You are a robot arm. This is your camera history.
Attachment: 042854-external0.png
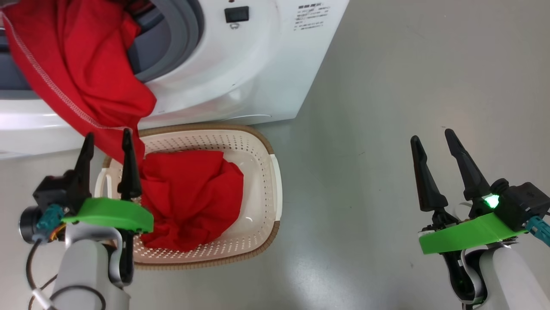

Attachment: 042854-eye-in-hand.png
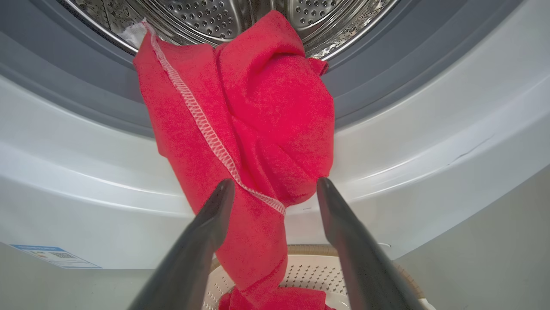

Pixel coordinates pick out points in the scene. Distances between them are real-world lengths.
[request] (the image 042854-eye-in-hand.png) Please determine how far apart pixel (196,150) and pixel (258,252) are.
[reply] 79 mm.
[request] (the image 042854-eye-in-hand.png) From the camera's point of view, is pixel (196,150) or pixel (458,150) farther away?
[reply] Pixel (458,150).
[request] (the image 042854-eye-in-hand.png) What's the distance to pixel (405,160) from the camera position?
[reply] 166 mm.
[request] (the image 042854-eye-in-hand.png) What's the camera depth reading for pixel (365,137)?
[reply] 153 mm.
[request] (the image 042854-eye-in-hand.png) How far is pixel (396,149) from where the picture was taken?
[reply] 161 mm.
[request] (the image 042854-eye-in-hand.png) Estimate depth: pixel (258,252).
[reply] 141 mm.
